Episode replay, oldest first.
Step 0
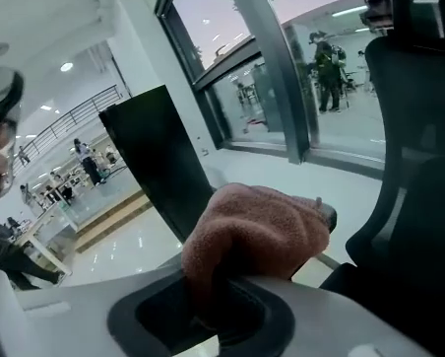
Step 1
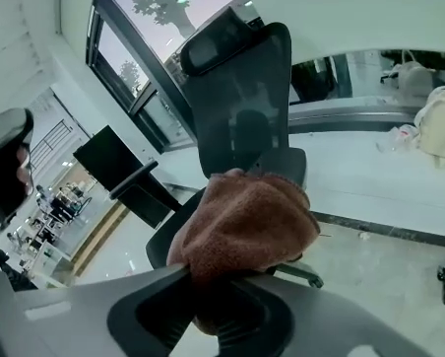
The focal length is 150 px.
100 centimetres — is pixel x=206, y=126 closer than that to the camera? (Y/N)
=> Y.
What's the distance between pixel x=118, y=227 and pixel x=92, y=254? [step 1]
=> 68.4 centimetres.
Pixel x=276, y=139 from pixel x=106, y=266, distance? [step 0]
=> 207.0 centimetres.
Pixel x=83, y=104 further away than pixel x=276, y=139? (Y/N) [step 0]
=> Y.
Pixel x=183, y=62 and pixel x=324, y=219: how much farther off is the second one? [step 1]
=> 11.8 centimetres.
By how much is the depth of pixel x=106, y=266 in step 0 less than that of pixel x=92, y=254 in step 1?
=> 53.7 centimetres.
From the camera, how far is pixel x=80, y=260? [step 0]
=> 135.0 centimetres.
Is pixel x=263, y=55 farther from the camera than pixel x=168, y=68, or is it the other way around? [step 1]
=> Pixel x=168, y=68.
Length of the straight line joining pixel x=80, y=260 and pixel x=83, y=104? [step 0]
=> 728.1 centimetres.
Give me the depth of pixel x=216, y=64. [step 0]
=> 91.2 centimetres.
